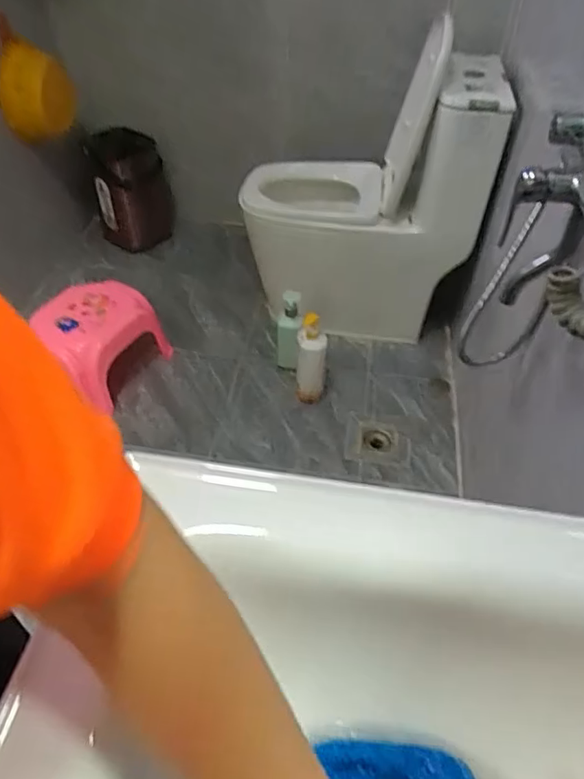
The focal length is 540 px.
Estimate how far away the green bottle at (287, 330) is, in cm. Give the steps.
Opposite edges: (291, 290), (285, 369)
Physical size ≈ 22.5 cm
Size in pixels = √((291 − 285)² + (369 − 290)²) = 79 px
Depth = focal length × physical size ÷ size in pixels = 540 × 22.5 ÷ 79 = 153.8 cm
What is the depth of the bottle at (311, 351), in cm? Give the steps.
Opposite edges: (313, 312), (310, 403)
Physical size ≈ 24.6 cm
Size in pixels = √((313 − 310)² + (403 − 312)²) = 91 px
Depth = focal length × physical size ÷ size in pixels = 540 × 24.6 ÷ 91 = 146.0 cm
